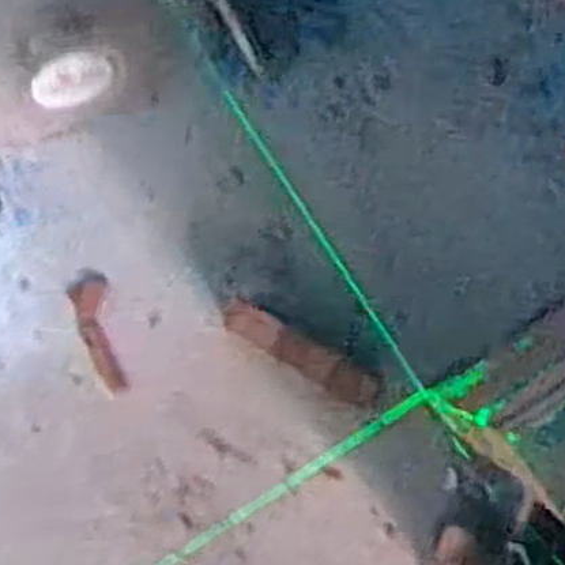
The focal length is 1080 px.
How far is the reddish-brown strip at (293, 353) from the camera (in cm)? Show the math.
Opposite edges: (226, 303), (375, 400)
Real size ≈ 23.9 cm
Apparent size = √((375 − 226)² + (400 − 303)²) = 178 px
Distance = focal length × real size ÷ apparent size = 1080 × 23.9 ÷ 178 = 145.0 cm
